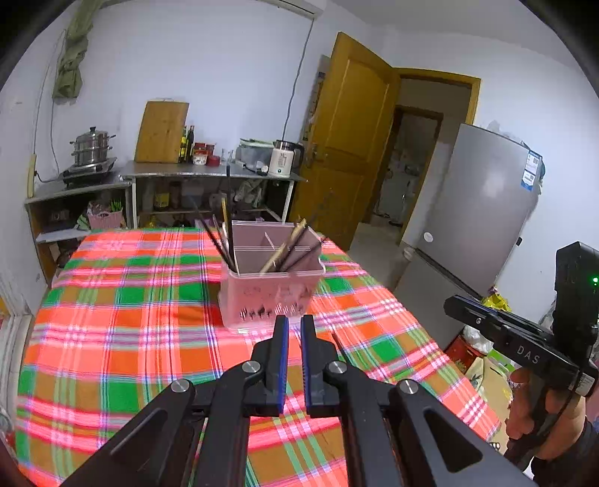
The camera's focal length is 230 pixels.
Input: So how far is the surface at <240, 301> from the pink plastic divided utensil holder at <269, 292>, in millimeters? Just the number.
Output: 43
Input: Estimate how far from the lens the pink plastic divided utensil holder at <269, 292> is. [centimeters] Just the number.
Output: 32
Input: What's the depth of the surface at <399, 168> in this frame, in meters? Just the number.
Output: 3.48
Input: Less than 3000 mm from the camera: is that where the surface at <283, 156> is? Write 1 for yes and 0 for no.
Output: 1
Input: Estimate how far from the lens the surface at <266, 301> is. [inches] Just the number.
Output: 13
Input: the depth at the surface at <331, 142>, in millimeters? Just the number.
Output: 1563
